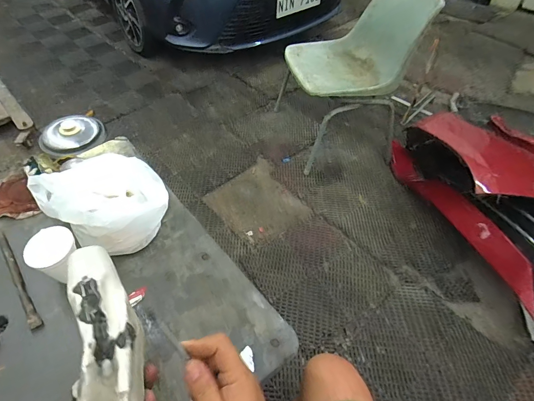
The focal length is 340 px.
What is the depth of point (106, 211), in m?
0.59
